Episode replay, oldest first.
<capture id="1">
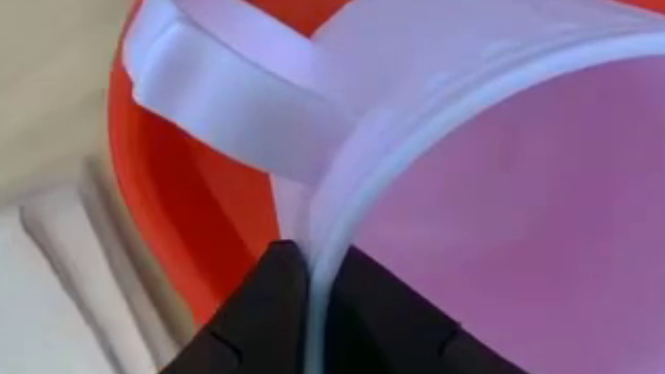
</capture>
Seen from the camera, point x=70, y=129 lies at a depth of 0.199m.
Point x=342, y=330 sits 0.080m from the camera.
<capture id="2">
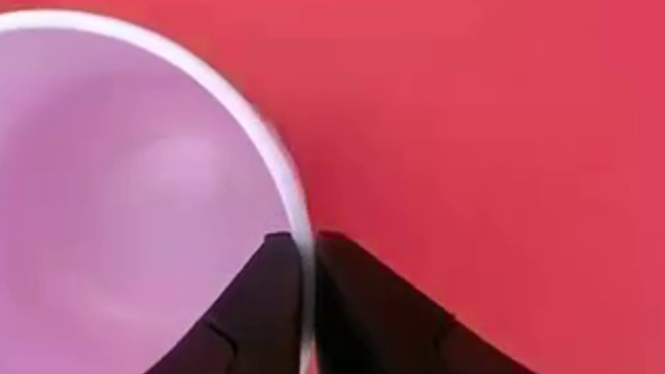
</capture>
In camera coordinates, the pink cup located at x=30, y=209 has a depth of 0.136m.
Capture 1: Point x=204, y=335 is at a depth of 0.072m.
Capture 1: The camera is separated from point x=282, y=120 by 0.110m.
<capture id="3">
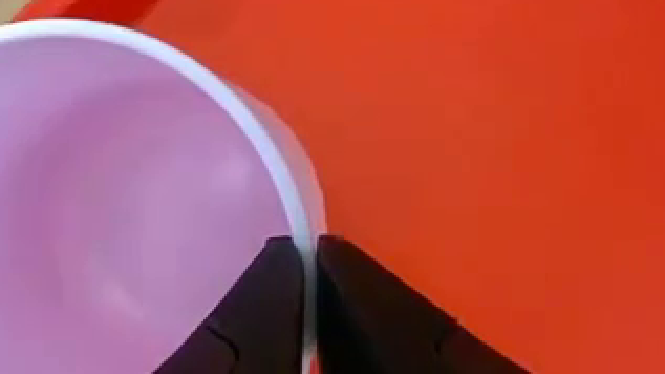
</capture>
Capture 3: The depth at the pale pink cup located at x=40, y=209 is 0.137m.
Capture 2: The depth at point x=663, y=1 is 0.197m.
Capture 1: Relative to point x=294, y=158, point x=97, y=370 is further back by 0.093m.
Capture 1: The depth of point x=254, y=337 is 0.072m.
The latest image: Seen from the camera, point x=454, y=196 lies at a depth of 0.225m.
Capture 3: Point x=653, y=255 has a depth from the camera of 0.231m.
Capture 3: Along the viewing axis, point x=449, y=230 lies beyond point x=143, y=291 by 0.073m.
